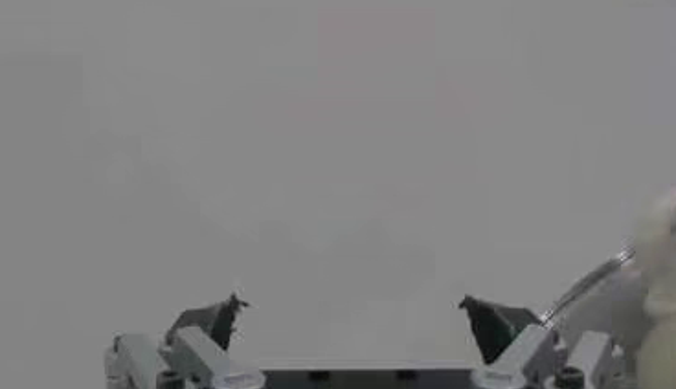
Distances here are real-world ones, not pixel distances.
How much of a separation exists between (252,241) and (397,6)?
258mm

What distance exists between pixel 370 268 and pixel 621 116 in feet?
0.970

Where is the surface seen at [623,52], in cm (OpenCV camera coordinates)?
(28.6, -14.3, 60.7)

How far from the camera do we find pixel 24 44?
1.679ft

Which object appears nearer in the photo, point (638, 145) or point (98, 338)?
point (98, 338)

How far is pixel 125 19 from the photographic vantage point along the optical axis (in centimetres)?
52.5

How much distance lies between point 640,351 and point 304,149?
0.311 m

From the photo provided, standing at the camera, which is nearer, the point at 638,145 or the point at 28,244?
the point at 28,244

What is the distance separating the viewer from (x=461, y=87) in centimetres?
57.8

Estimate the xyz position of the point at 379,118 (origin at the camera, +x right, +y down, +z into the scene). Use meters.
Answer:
(0.038, -0.071, 0.564)

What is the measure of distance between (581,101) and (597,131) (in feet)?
0.110

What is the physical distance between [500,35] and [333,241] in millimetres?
256

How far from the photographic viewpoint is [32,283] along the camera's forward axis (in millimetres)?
521

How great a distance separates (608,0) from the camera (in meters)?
0.605

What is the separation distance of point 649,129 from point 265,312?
0.421m

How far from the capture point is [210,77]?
53.8 cm

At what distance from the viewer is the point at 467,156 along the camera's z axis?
0.579m

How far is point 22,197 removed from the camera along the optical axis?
1.696 feet

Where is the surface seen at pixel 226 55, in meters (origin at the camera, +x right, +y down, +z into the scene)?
(-0.101, -0.126, 0.540)

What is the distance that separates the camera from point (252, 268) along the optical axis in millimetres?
549
